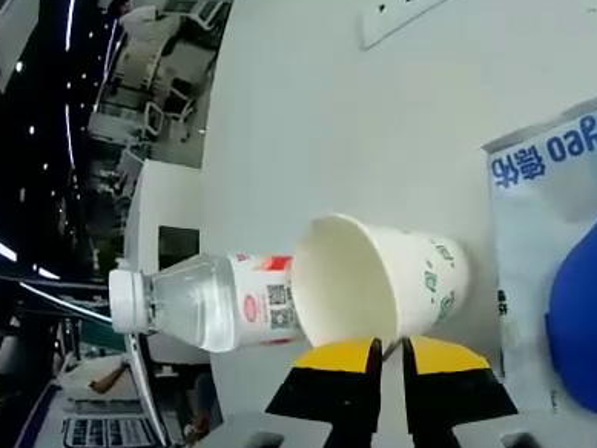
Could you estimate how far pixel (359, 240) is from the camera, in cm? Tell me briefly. Pixel (359, 240) has a depth from the camera of 14.4 cm.
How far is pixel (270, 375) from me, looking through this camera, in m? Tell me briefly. Measured from the camera, pixel (270, 375) is 0.379 m away.
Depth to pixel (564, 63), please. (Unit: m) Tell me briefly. Looking through the camera, pixel (564, 63) is about 0.125 m away.
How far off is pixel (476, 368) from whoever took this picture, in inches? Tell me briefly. The distance between the lens and pixel (476, 368) is 3.1 in.
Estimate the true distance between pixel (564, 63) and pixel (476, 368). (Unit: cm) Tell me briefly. The estimated distance from pixel (476, 368) to pixel (564, 63) is 17.8 cm.
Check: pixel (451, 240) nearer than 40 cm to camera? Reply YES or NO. YES
